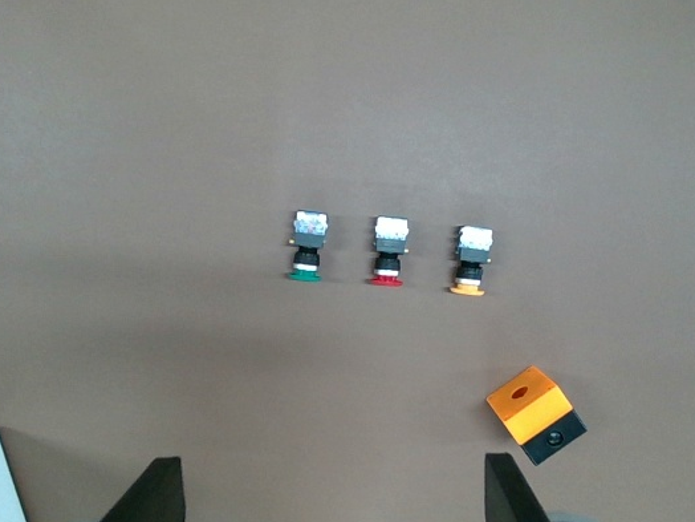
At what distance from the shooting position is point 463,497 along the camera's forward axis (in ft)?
2.100

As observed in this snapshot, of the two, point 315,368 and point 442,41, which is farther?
point 315,368

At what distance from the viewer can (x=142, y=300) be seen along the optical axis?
0.611 metres

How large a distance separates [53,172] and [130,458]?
13.91 inches

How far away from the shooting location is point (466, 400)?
0.625 m

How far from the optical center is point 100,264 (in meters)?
0.606

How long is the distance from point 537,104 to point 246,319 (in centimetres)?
42.0

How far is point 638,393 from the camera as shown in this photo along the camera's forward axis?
622 millimetres

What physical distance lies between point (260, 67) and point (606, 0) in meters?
0.394

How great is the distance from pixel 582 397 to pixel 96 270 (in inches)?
23.96

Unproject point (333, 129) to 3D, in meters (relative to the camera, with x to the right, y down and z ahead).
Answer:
(-0.015, -0.148, 0.587)

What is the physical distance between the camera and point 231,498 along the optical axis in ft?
2.104

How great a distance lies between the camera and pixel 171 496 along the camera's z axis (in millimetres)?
140

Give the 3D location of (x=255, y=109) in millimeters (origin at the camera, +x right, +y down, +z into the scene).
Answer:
(-103, -169, 584)

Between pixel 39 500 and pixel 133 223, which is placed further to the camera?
pixel 39 500

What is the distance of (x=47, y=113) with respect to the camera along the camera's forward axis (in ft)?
1.922

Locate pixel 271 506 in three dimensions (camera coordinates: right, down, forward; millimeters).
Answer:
(-96, 311, 642)

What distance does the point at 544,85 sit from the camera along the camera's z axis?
0.579 m

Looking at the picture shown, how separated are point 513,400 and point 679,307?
9.58 inches

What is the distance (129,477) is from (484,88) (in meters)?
0.634
